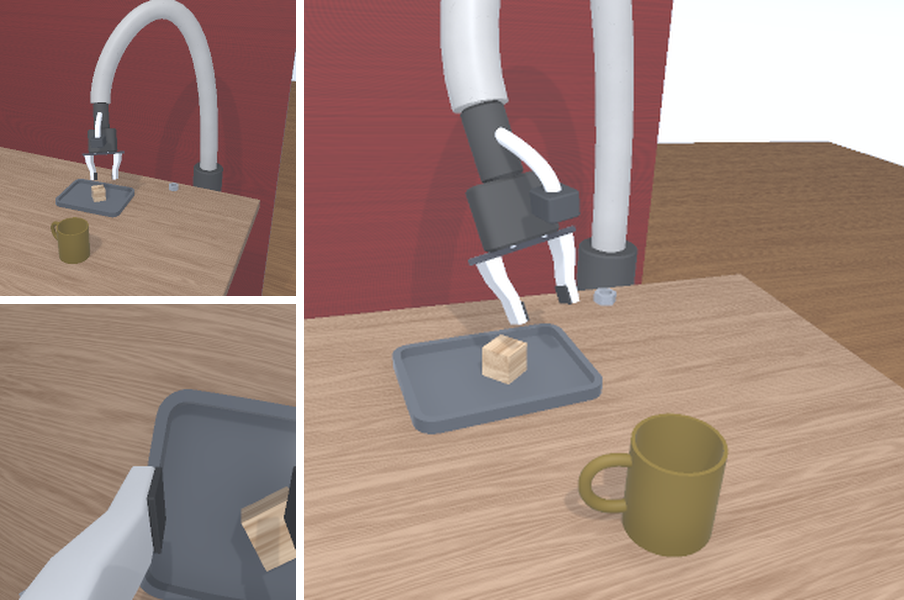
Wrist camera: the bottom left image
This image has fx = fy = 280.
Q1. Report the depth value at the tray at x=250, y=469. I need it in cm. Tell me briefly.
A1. Looks like 16.8 centimeters.

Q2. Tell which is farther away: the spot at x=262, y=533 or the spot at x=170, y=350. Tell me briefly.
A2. The spot at x=170, y=350.

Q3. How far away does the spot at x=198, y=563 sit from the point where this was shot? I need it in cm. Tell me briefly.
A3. Roughly 18.1 centimeters from the viewpoint.

